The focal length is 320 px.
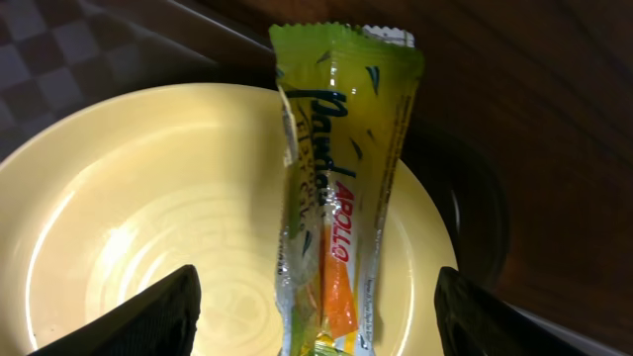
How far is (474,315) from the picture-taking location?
72mm

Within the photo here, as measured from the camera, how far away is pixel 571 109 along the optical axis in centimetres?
14.6

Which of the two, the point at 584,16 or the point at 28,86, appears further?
the point at 584,16

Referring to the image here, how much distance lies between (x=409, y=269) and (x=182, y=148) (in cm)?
10.7

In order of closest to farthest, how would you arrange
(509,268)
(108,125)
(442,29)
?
(108,125), (442,29), (509,268)

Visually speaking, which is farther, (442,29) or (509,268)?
(509,268)

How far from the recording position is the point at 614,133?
15.2cm

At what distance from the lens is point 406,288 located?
5.64 inches

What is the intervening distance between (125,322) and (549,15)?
0.186m

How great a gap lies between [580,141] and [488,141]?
0.048 meters

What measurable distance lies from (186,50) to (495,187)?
5.64 inches

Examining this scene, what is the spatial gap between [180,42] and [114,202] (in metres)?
0.065

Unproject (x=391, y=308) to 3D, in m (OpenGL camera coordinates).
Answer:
(0.035, -0.060, -0.146)

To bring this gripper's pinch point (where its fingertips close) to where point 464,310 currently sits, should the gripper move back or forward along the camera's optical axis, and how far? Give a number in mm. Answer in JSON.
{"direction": "back", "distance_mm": 18}

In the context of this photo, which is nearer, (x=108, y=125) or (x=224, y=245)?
(x=108, y=125)

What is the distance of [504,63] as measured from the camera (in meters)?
0.138

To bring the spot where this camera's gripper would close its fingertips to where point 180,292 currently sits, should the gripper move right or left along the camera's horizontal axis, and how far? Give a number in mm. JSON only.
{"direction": "left", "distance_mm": 34}

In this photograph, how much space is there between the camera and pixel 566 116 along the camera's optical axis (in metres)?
0.147

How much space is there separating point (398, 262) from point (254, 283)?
0.207 feet

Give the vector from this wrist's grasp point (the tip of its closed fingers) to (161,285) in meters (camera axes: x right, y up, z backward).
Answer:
(-0.037, 0.008, 0.017)

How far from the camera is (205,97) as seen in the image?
10.9 centimetres

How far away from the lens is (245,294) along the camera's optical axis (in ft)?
0.452

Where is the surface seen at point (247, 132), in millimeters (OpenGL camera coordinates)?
(-25, 17, -121)

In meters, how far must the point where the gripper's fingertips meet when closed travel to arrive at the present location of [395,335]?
0.076

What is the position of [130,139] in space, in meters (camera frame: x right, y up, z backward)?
(-0.065, 0.013, -0.113)

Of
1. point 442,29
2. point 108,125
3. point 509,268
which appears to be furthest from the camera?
point 509,268

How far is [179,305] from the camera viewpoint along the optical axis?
0.269ft
